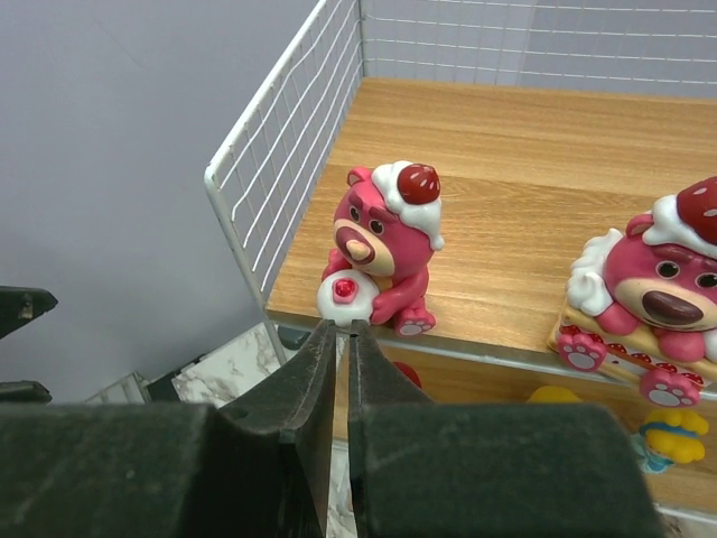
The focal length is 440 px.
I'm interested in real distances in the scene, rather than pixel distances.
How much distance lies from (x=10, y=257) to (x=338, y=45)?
39.0 centimetres

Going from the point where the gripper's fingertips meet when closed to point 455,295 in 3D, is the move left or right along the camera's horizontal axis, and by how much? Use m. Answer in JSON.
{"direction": "right", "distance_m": 0.044}

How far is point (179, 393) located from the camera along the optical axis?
0.60 meters

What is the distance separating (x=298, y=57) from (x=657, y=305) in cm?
15.9

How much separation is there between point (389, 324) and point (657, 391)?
9.1 centimetres

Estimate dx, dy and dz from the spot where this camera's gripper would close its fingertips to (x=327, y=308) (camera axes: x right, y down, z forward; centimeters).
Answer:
(-0.6, -0.6, 0.8)

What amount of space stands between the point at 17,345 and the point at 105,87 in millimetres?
307

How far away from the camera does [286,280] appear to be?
18.5 cm

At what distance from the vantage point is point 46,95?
36.0cm

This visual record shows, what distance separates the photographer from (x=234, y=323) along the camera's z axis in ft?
2.23

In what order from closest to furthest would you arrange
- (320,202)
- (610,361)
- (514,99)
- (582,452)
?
(582,452) → (610,361) → (320,202) → (514,99)

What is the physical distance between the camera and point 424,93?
273 mm

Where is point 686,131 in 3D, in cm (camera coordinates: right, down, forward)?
(17.6, -7.6, 23.6)

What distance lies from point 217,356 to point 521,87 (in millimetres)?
532

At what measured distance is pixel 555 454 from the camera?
0.03m

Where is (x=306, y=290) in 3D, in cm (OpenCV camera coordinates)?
(-2.3, 0.8, 18.2)

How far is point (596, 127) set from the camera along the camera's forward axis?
243 millimetres

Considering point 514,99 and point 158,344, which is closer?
point 514,99

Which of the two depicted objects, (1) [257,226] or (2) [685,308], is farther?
(1) [257,226]

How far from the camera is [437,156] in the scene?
23.3cm

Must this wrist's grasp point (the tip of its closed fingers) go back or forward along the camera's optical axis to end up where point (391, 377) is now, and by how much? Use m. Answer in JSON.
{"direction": "back", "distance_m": 0.056}

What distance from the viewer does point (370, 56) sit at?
285 mm

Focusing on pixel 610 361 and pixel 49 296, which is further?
pixel 49 296

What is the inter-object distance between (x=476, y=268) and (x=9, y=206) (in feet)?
1.40

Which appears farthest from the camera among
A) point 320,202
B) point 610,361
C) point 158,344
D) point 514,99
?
point 158,344

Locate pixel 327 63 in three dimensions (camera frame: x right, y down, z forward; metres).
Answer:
(-0.017, -0.103, 0.218)

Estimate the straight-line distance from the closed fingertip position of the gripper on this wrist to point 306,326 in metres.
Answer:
0.04
